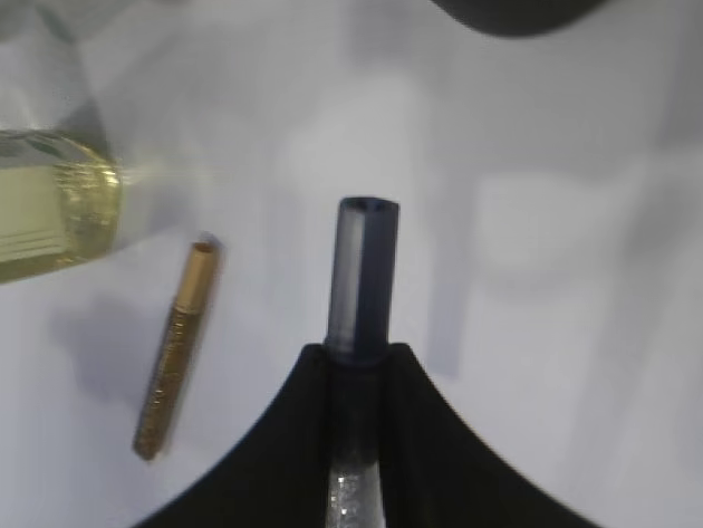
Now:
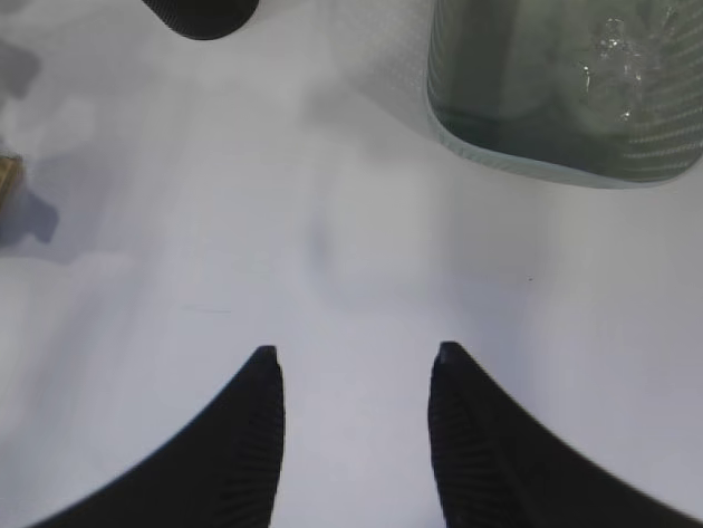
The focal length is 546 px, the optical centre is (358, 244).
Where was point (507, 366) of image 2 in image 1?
out of view
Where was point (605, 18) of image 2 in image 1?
out of view
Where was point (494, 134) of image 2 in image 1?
out of view
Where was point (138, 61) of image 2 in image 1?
[367, 70]
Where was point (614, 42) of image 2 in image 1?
out of view
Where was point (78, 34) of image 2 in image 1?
[260, 22]
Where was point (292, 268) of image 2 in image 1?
[676, 484]
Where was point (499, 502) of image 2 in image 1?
on the gripper
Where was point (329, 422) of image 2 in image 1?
out of view
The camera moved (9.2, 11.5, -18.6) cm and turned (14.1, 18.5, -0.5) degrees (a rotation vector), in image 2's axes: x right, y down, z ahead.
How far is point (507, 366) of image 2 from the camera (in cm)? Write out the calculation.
In image 1: out of view, so can't triangulate
Estimated depth: about 36.4 cm
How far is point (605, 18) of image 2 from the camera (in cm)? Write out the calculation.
In image 1: out of view, so can't triangulate
Estimated depth: about 36.3 cm
